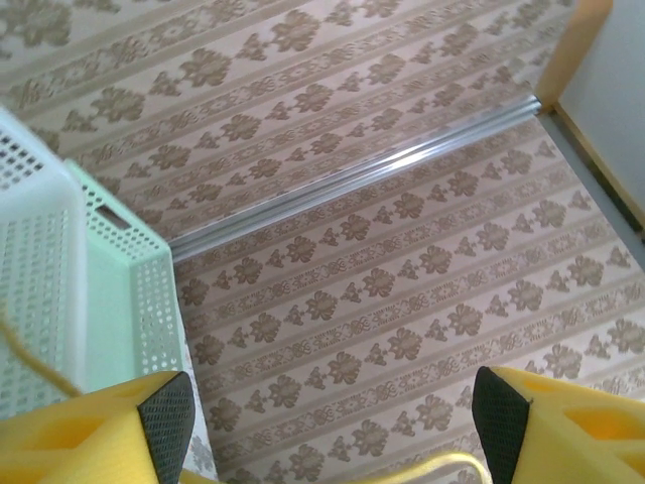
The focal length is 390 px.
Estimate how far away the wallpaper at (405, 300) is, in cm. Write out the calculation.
Real size ~ 57.7 cm
Edges: (365, 188), (458, 447)
Size in pixels = sqrt((458 - 365)**2 + (447 - 188)**2) = 275 px
Depth = focal length * real size / size in pixels = 390 * 57.7 / 275 = 81.8 cm
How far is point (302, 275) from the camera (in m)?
0.894
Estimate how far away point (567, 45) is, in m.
2.006
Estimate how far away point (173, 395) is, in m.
0.084
